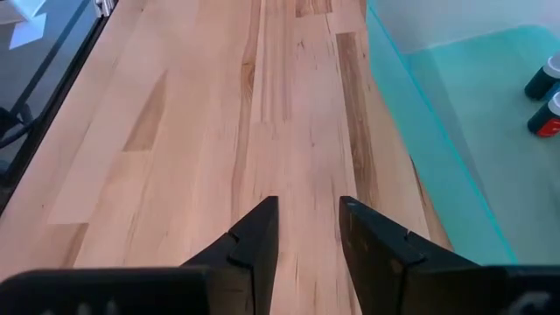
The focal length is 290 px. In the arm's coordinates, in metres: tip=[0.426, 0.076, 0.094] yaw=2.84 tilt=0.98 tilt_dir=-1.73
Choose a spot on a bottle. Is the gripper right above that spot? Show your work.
Bottle: at (545, 80)
Spot straight below the gripper: (330, 269)
Gap right in the image ~ 0.173 m
Gap up in the image ~ 0.124 m
Image right, in the arm's axes = (cos(yaw), sin(yaw)) = (cos(2.84), sin(2.84)) = (-0.955, 0.297)
Image up, in the arm's axes = (-sin(yaw), cos(yaw)) = (-0.297, -0.955)
Move = gap right * image right + gap up * image up = 0.173 * (-0.955, 0.297) + 0.124 * (-0.297, -0.955) = (-0.202, -0.067) m
Goal = tip + move = (0.426, 0.076) + (-0.202, -0.067) = (0.224, 0.009) m
Length of the move = sqrt((-0.202)**2 + (-0.067)**2) = 0.213 m
Lined up (within 0.02 m)? 0.213 >= 0.02, so no
